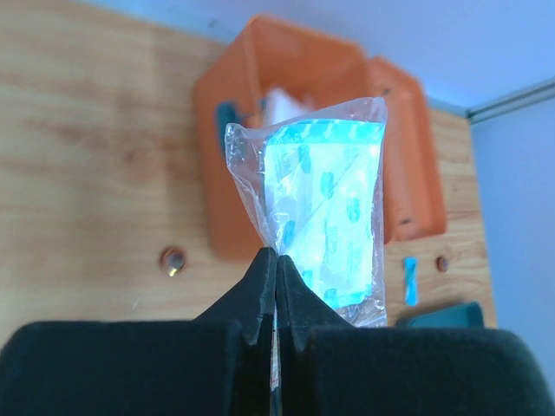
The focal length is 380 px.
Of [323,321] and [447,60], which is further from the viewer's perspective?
[447,60]

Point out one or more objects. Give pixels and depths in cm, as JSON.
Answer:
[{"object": "kit", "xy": [218, 216], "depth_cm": 37.8}]

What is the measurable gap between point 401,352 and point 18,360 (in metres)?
0.033

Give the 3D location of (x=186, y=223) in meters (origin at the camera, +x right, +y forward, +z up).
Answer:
(-0.094, 0.387, -0.016)

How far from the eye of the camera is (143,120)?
377 mm

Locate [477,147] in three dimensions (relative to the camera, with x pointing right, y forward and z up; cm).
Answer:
(44.1, 82.4, 13.3)

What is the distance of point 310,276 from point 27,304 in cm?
26.3

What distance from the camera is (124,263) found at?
346 millimetres

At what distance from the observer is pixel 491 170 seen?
2.621ft

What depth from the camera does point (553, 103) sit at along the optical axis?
70.9 centimetres

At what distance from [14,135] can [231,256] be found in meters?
0.215

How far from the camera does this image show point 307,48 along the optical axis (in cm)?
38.0

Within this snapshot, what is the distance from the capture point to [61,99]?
13.21 inches

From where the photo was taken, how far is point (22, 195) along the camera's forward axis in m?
0.307

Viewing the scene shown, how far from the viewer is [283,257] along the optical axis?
0.437 feet

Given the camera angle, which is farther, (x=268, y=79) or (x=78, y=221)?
(x=268, y=79)

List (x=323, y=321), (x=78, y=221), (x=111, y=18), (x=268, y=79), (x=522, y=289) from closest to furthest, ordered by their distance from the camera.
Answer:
(x=323, y=321), (x=78, y=221), (x=111, y=18), (x=268, y=79), (x=522, y=289)

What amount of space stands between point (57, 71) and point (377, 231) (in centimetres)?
32.9
